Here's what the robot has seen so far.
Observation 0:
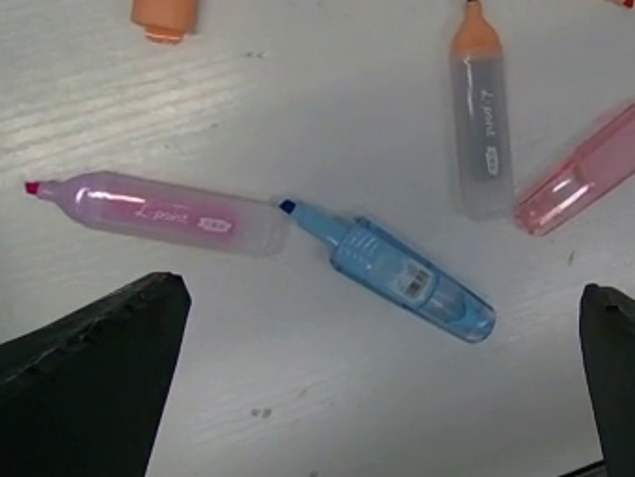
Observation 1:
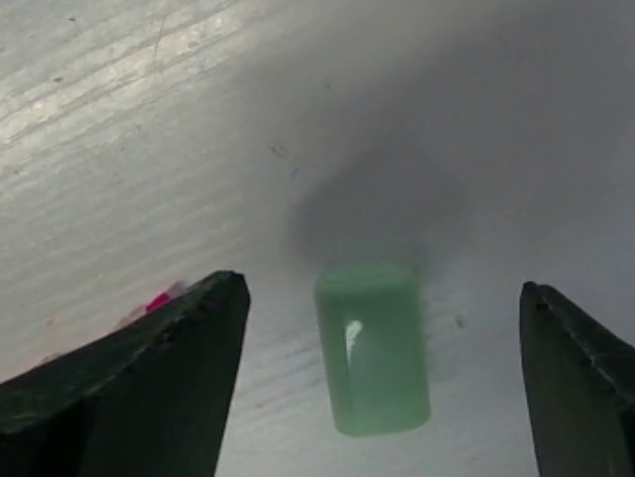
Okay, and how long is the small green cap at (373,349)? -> 4.0 cm
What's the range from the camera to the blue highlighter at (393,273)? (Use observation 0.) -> 32.7 cm
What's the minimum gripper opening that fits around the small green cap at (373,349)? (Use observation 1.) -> 2.3 cm
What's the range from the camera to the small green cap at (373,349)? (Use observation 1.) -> 16.8 cm
